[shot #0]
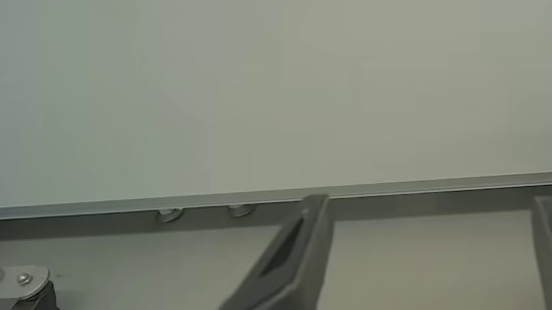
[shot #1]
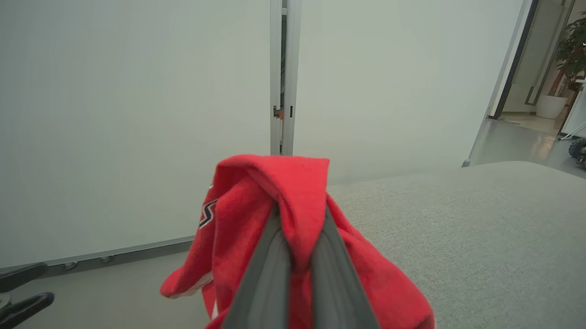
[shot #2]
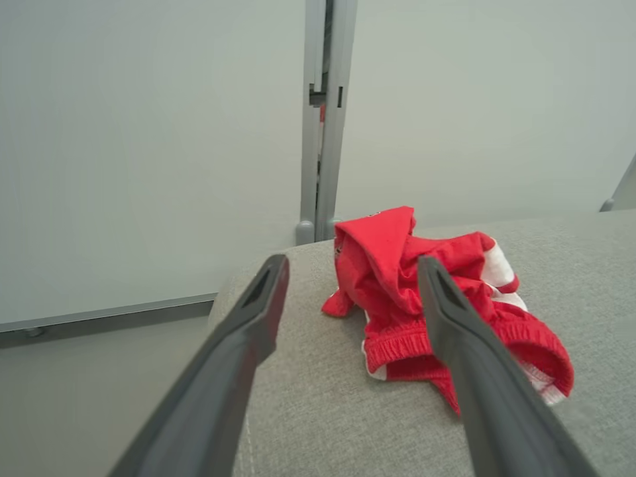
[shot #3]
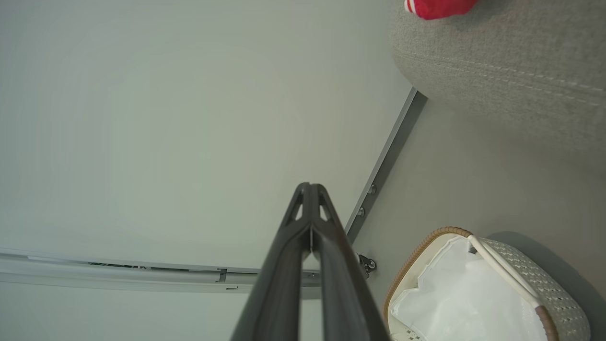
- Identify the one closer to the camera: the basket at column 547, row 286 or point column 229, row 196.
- The basket at column 547, row 286
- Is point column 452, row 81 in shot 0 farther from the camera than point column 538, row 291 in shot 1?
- Yep
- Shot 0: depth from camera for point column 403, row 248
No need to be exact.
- 0.60 m
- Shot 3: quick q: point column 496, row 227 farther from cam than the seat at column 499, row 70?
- Yep
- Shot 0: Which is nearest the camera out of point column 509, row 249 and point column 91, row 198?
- Point column 509, row 249
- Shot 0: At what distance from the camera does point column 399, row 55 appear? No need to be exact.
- 0.49 m
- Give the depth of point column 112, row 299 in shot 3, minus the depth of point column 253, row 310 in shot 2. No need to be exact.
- 0.55 m
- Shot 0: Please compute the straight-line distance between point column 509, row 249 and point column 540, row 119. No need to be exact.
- 0.16 m
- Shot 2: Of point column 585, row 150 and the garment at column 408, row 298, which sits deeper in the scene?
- Point column 585, row 150
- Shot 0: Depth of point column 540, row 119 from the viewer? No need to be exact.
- 0.49 m
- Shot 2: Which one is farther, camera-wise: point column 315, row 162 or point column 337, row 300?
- Point column 315, row 162
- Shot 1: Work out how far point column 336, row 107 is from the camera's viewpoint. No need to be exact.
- 0.74 m
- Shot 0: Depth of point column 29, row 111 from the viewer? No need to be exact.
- 0.64 m
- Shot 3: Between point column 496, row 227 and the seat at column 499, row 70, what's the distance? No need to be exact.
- 0.40 m
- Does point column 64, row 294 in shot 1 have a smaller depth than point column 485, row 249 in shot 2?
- Nope
